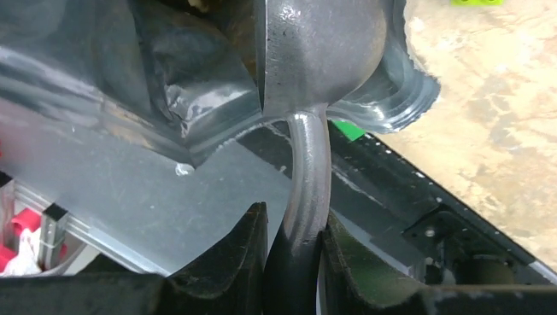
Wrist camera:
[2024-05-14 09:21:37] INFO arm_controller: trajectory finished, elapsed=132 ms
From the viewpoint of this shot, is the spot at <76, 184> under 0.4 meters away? no
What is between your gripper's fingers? The handle of a metal scoop
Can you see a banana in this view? No, there is no banana in view.
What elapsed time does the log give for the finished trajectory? The log gives an elapsed time of 132 ms.
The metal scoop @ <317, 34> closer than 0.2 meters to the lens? yes
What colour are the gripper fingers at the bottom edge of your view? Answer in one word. Black
